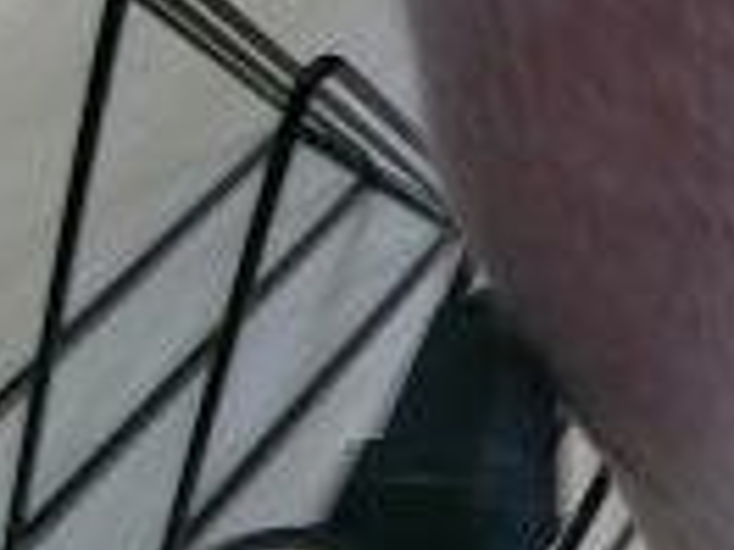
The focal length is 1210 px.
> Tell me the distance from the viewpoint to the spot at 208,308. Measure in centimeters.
Looks like 36.2 cm.
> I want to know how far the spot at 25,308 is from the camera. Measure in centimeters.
Maybe 36.3 cm.
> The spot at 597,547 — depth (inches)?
Approximately 12.6 in.
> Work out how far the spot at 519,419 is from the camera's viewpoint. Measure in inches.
3.2 in or so.
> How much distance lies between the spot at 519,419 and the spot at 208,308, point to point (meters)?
It's about 0.284 m.
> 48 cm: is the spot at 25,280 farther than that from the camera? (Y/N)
N
